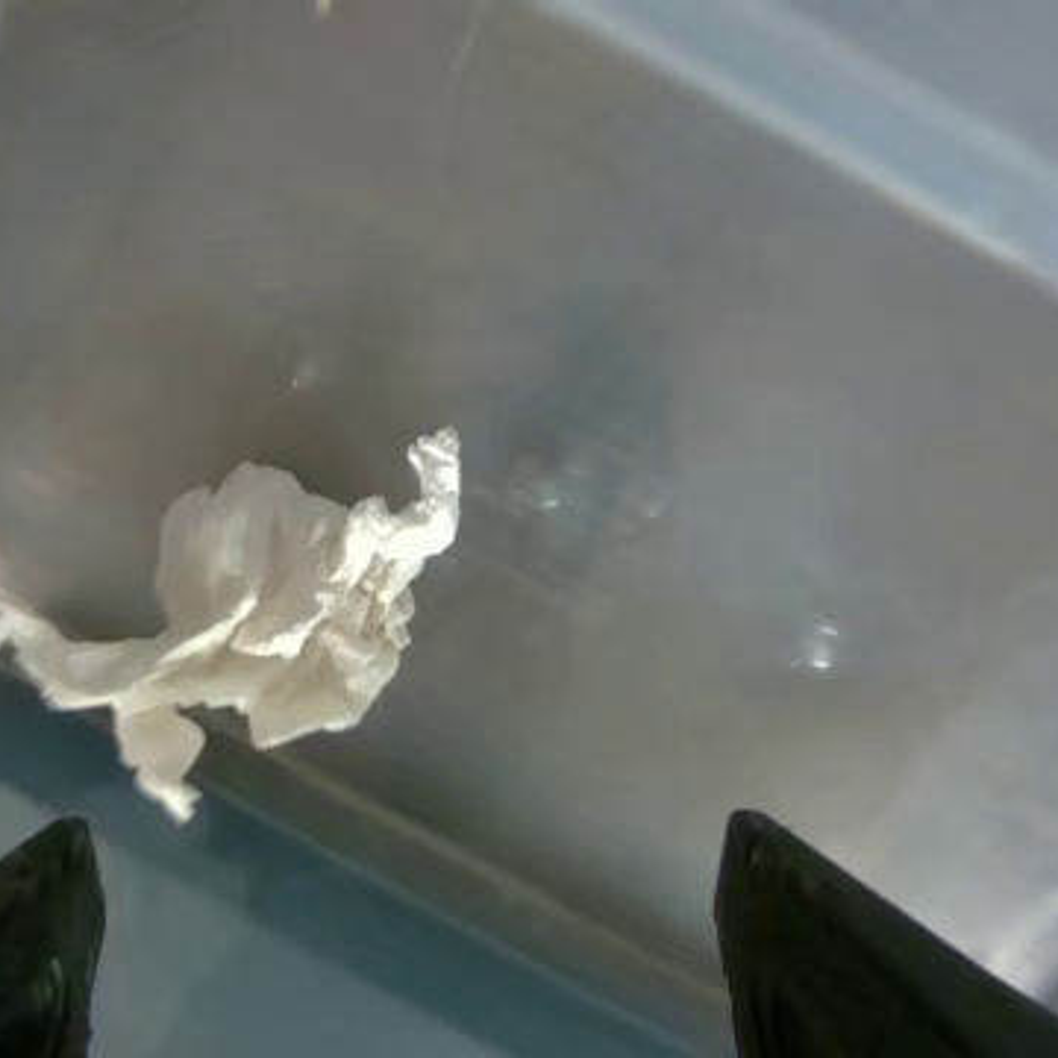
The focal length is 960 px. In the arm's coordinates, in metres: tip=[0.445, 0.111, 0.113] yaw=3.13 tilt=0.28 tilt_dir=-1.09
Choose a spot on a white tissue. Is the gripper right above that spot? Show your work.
White tissue: at (286, 571)
Going straight down, the gripper lands at: (482, 578)
Offset right in the image ≈ -0.033 m
Offset up in the image ≈ 0.009 m
Image right, in the arm's axes = (cos(yaw), sin(yaw)) = (cos(3.13), sin(3.13)) = (-1.000, 0.012)
Image up, in the arm's axes = (-sin(yaw), cos(yaw)) = (-0.012, -1.000)
Move = offset right × image right + offset up × image up = -0.033 × (-1.000, 0.012) + 0.009 × (-0.012, -1.000) = (0.033, -0.009) m
Target = tip + move = (0.445, 0.111) + (0.033, -0.009) = (0.478, 0.102) m
Distance to move = √(0.033² + (-0.009)²) = 0.034 m
Lined up (within 0.02 m)? 0.034 ≥ 0.02, so no
